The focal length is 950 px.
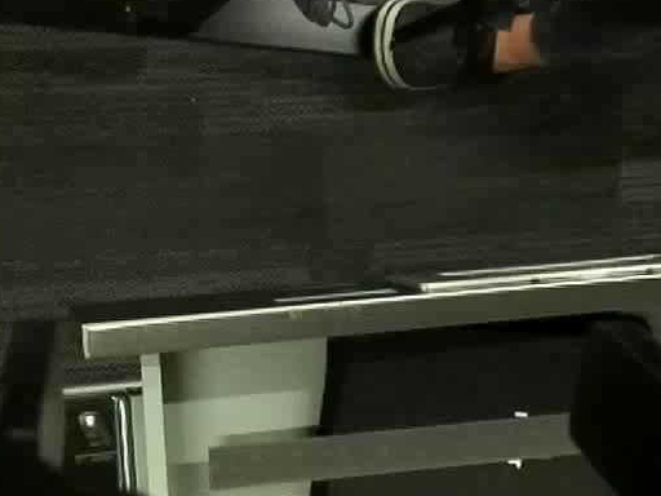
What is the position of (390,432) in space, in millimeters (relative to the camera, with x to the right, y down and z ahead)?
(35, 111, 579)

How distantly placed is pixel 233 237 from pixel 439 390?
89.3 centimetres

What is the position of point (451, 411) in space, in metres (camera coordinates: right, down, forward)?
(0.072, 0.100, 0.596)

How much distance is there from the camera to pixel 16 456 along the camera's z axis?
10.6cm

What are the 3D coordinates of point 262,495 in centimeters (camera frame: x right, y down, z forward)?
(-4.1, 15.0, 56.9)

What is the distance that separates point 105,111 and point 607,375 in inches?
51.09

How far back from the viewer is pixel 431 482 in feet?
1.949

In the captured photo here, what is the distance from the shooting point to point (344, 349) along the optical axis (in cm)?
56.9

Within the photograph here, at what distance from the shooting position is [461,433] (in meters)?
0.594

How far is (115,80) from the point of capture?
1389mm

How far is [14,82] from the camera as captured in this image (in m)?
1.338

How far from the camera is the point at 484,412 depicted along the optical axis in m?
0.603

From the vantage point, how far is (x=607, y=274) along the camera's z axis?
0.608 m

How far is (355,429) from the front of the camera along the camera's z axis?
1.886 ft
